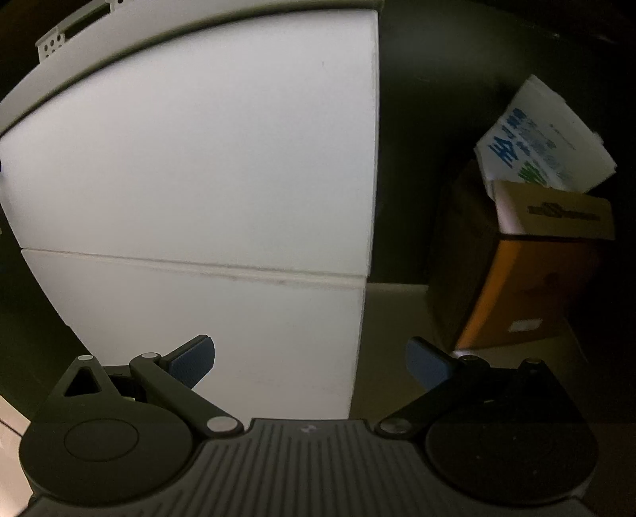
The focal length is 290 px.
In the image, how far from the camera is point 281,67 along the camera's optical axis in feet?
0.331

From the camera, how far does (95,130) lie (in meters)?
0.127

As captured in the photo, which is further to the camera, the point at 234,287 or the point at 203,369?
the point at 234,287

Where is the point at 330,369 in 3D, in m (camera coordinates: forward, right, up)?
(0.233, 0.016, -0.082)

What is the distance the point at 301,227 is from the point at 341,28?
0.322 ft

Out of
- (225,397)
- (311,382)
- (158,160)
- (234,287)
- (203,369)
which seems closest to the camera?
(203,369)

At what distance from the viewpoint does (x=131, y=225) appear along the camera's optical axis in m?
0.171

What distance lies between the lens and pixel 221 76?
4.16 inches

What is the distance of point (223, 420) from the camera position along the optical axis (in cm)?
6.0

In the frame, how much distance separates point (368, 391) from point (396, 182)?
0.435 meters

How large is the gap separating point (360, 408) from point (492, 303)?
1.087 ft

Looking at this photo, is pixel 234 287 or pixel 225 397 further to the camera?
pixel 225 397

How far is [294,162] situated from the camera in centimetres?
12.9

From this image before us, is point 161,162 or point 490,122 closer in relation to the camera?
point 161,162

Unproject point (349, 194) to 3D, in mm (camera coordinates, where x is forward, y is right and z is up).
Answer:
(135, 18, 35)

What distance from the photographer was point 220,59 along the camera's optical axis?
0.329 ft

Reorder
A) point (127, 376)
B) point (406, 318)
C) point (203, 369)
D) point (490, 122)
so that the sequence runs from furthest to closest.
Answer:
1. point (406, 318)
2. point (490, 122)
3. point (203, 369)
4. point (127, 376)

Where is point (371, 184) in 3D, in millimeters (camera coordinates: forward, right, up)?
(130, 28, 38)

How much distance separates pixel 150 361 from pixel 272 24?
0.132 metres

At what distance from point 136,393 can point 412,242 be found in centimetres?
68.2

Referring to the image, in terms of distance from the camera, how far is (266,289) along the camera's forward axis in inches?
7.27

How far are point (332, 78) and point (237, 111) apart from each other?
44 mm

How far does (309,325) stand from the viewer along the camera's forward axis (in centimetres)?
20.0
